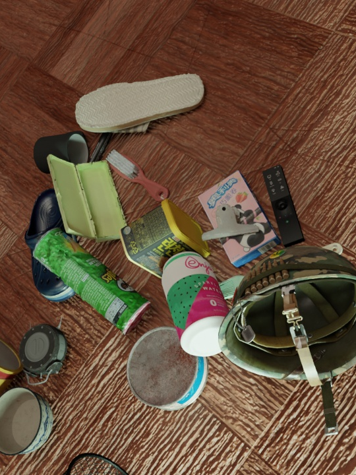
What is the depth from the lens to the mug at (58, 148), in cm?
127.3
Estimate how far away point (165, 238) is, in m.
0.996
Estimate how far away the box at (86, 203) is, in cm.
116.4
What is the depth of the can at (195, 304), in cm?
96.7
